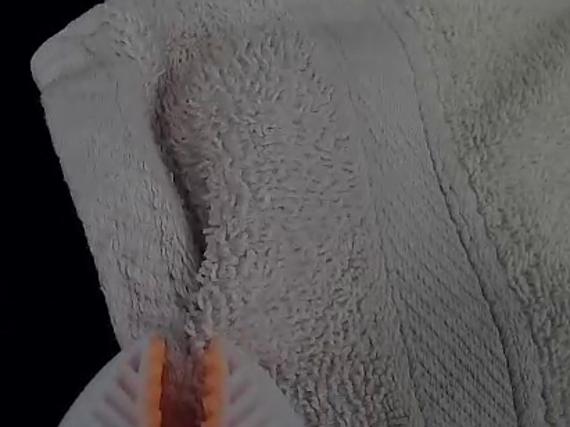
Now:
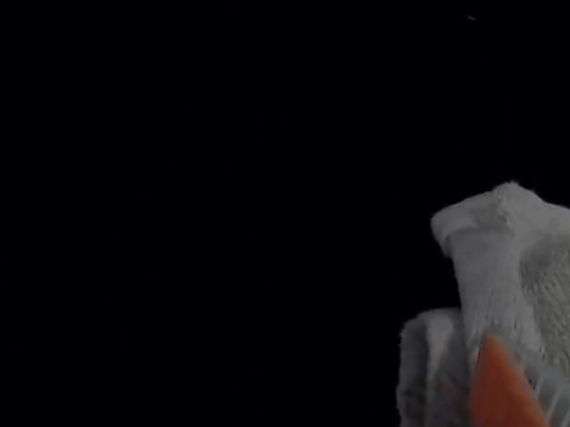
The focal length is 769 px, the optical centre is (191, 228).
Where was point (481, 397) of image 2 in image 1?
on the gripper
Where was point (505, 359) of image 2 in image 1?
on the gripper
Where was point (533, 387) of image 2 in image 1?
on the gripper
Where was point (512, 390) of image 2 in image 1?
on the gripper
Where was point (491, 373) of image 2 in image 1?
on the gripper
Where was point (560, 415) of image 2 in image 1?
on the gripper
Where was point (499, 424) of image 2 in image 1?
on the gripper
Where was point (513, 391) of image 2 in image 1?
on the gripper
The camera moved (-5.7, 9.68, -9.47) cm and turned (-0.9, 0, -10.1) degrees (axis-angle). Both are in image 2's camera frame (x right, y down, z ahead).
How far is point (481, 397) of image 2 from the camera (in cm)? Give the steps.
Match in image 1: it moves with the camera, so can't triangulate
Depth ≈ 10.9 cm
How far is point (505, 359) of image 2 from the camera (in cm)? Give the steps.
Match in image 1: it moves with the camera, so can't triangulate
Depth ≈ 10.2 cm
